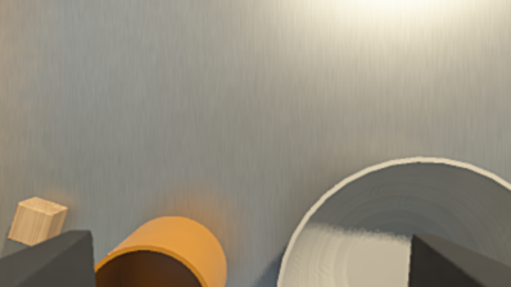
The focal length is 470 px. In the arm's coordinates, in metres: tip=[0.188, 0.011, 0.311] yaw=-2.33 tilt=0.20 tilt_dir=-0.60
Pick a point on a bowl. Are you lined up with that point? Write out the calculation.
Bowl: pixel (370, 249)
Spot straight below the gripper: (262, 159)
Error right in the image ~ 0.087 m
Error up in the image ~ -0.069 m
Image right, in the arm's axes = (cos(yaw), sin(yaw)) = (cos(-2.33), sin(-2.33)) = (-0.688, -0.725)
Image up, in the arm's axes = (-sin(yaw), cos(yaw)) = (0.725, -0.688)
Move = error right * image right + error up * image up = 0.087 * (-0.688, -0.725) + (-0.069) * (0.725, -0.688) = (-0.110, -0.016) m
Target = tip + move = (0.188, 0.011) + (-0.110, -0.016) = (0.078, -0.005) m
Distance to move = sqrt((-0.110)**2 + (-0.016)**2) = 0.111 m
Lined up (within 0.02 m)? 0.111 >= 0.02, so no
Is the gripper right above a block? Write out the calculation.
Block: pixel (36, 221)
Spot straight below the gripper: (262, 159)
Error right in the image ~ -0.172 m
Error up in the image ~ -0.047 m
Image right, in the arm's axes = (cos(yaw), sin(yaw)) = (cos(-2.33), sin(-2.33)) = (-0.688, -0.725)
Image up, in the arm's axes = (-sin(yaw), cos(yaw)) = (0.725, -0.688)
Move = error right * image right + error up * image up = -0.172 * (-0.688, -0.725) + (-0.047) * (0.725, -0.688) = (0.084, 0.157) m
Target = tip + move = (0.188, 0.011) + (0.084, 0.157) = (0.272, 0.168) m
Distance to move = sqrt(0.084**2 + 0.157**2) = 0.178 m
Lined up (within 0.02 m)? 0.178 >= 0.02, so no
